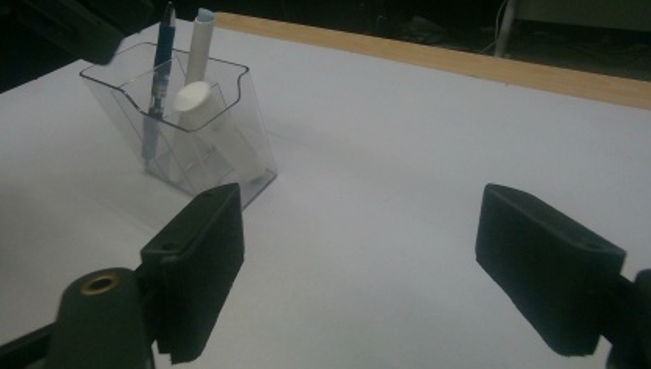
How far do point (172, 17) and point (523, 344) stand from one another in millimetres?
319

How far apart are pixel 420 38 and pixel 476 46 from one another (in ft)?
1.101

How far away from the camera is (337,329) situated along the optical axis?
0.667ft

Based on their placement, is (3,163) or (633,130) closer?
(633,130)

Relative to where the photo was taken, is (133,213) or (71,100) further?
(71,100)

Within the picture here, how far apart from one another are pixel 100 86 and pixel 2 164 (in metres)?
0.220

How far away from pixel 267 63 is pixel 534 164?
349 mm

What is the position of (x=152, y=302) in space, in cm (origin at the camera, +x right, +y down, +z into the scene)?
(-3.1, 2.1, 6.1)

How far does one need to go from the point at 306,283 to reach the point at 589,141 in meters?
0.275

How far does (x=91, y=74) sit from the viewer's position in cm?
26.1

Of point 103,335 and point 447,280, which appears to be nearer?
point 103,335

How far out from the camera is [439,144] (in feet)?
1.029

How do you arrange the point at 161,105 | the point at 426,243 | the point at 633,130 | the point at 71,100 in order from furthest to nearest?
1. the point at 71,100
2. the point at 633,130
3. the point at 161,105
4. the point at 426,243

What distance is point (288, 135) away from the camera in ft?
1.133

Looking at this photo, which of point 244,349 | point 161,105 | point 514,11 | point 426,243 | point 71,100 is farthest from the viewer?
point 514,11

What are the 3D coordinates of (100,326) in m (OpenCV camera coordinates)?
(-0.033, 0.021, 0.049)

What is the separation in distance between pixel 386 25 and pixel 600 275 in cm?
218.3

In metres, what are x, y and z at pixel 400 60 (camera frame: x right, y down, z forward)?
(0.104, -0.173, 0.472)

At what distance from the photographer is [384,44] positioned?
20.21 inches

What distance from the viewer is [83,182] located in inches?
12.75

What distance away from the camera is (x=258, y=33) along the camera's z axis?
59.0 cm

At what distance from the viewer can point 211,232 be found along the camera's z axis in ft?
0.238

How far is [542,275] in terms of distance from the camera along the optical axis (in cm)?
7.3
